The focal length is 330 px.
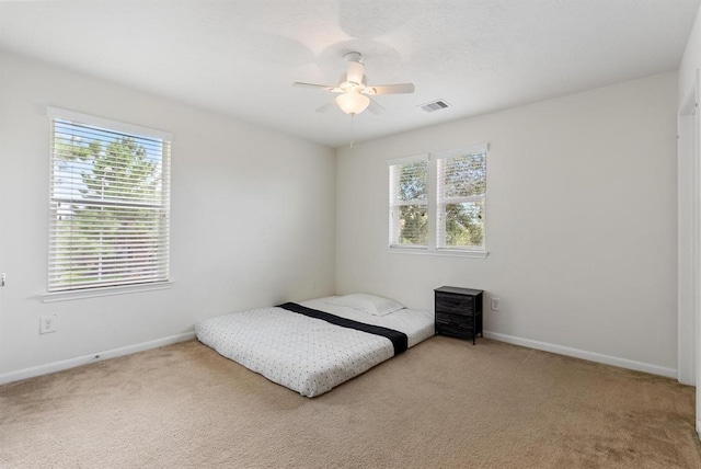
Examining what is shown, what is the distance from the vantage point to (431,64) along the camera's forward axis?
2637 millimetres

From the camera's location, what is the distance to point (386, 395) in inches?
96.4

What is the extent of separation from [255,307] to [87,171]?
228 centimetres

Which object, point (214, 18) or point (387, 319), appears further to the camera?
point (387, 319)

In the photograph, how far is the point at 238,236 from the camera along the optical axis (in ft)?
13.2

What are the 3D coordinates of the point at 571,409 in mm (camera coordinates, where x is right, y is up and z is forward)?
(1492, -1181, 2234)

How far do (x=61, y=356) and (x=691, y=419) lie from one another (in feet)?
15.3

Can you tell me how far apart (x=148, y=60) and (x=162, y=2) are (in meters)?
0.80

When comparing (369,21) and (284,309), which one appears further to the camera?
(284,309)

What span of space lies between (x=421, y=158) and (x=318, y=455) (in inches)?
136

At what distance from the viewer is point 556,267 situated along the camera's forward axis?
3.28 meters

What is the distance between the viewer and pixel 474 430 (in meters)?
2.00

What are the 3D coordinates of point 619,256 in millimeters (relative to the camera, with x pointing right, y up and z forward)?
(2391, -200, 2939)

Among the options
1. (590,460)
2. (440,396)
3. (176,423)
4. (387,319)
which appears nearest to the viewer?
(590,460)

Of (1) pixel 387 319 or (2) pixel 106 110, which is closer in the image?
(2) pixel 106 110

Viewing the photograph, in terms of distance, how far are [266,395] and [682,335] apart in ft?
10.7

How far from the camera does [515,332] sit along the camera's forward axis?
3.54 meters

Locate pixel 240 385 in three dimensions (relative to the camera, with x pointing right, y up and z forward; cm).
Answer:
(-86, -118, 258)

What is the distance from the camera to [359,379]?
270 cm

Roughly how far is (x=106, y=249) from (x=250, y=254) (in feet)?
4.90

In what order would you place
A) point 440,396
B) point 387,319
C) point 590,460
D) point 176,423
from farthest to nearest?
point 387,319 → point 440,396 → point 176,423 → point 590,460

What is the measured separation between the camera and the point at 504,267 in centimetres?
361

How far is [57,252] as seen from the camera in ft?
9.07
